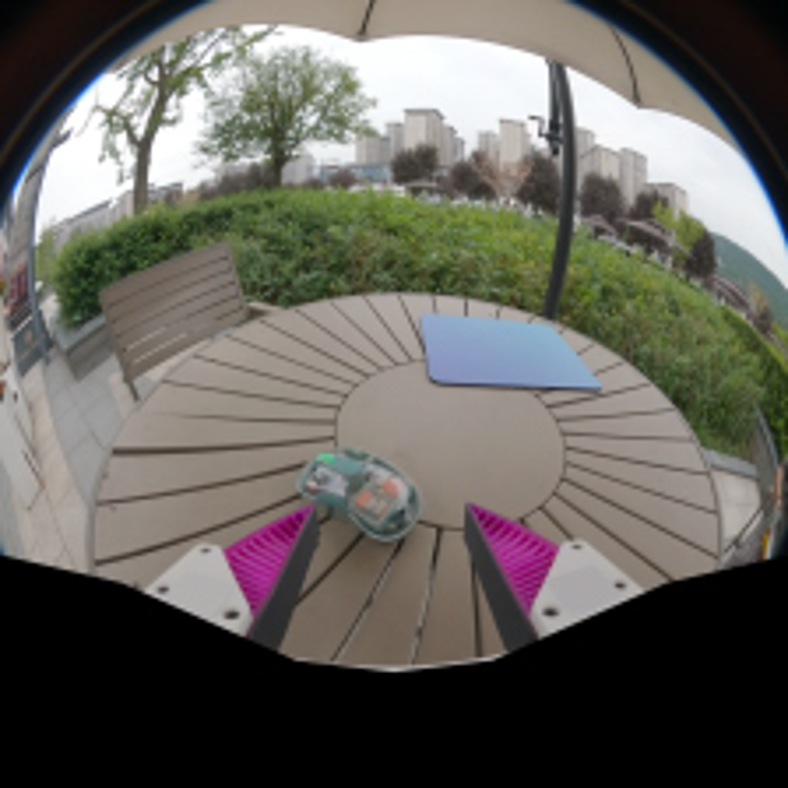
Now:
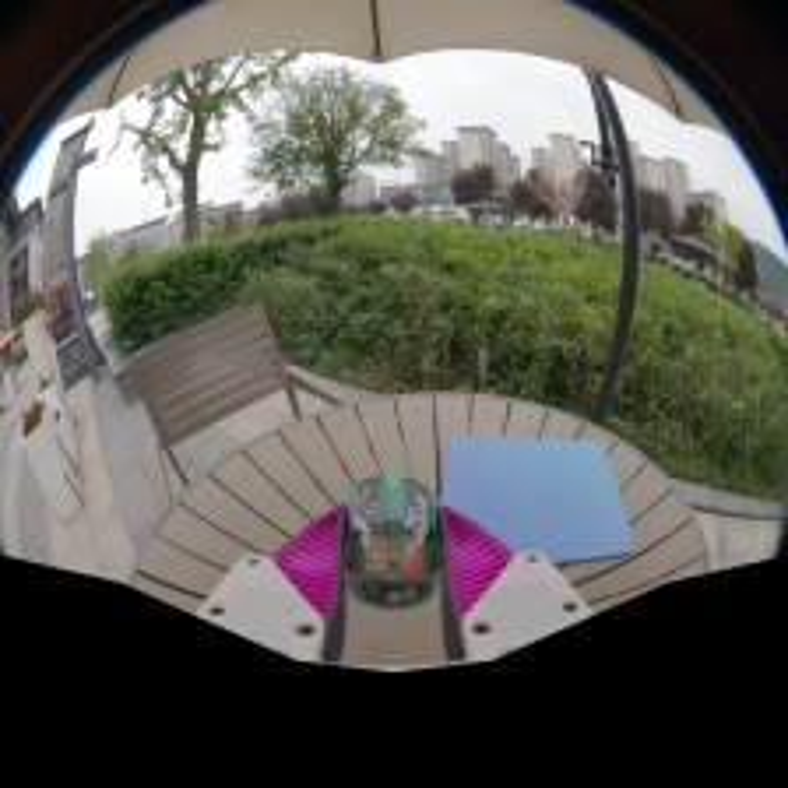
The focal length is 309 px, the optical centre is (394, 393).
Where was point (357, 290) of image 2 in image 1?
[301, 252]
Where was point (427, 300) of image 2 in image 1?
[371, 257]
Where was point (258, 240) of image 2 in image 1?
[203, 211]
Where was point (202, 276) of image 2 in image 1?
[149, 245]
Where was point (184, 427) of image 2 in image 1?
[145, 360]
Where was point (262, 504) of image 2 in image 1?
[254, 365]
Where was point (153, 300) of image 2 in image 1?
[102, 271]
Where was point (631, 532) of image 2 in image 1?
[596, 380]
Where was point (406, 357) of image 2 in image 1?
hidden
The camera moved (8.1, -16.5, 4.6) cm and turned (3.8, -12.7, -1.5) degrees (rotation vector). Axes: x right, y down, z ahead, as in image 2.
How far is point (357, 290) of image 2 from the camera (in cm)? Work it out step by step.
Match in image 1: (301, 252)
Lens distortion: too large to triangulate
Estimated depth ≈ 222.0 cm
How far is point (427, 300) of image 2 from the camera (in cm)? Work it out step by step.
Match in image 1: (371, 257)
Lens distortion: too large to triangulate
Estimated depth ≈ 180.0 cm
